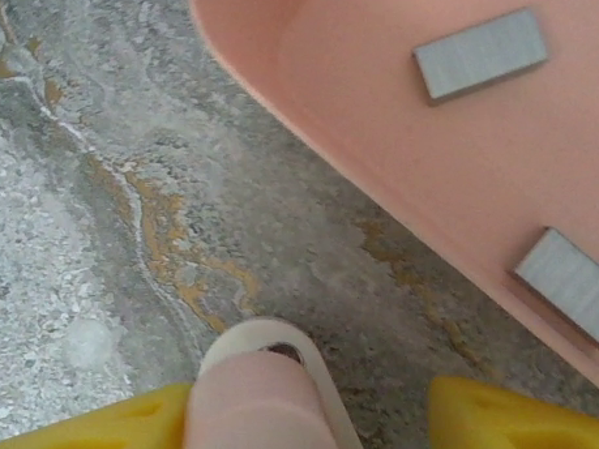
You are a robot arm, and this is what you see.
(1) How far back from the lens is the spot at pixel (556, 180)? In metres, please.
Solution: About 0.111 metres from the camera.
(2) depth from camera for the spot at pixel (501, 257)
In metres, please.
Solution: The spot at pixel (501, 257) sits about 0.111 metres away.
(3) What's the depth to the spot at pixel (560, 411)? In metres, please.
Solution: It's about 0.074 metres away.
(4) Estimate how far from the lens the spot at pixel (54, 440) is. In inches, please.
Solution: It's 2.8 inches away.
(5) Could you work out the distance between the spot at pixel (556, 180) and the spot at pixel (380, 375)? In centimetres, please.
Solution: Straight line: 5.8 centimetres.
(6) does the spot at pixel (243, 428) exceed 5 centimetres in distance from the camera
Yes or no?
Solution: Yes
